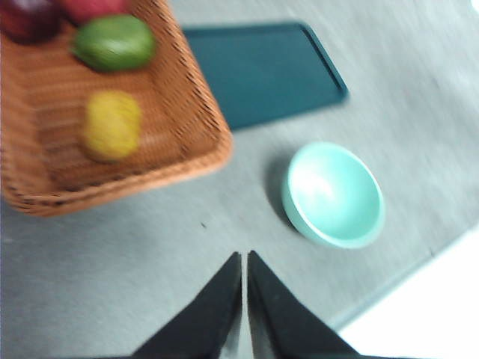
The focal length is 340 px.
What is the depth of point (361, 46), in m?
0.598
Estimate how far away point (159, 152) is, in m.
0.363
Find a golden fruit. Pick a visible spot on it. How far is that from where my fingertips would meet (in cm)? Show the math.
Where the fingertips would meet: at (247, 261), depth ≈ 12.3 cm
Golden fruit: at (111, 124), depth ≈ 30.3 cm
Ahead = object depth − fingertip depth = 30.3 − 12.3 = 18.0 cm
Right of the fingertips ≈ -12.0 cm
Down from the fingertips ≈ -7.9 cm
Straight-line distance = √(ahead² + right² + down²) = √(18.0² + (-12.0)² + (-7.9)²) = 23.0 cm
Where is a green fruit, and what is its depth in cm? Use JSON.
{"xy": [114, 42], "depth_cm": 33.8}
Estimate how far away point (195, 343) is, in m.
0.070
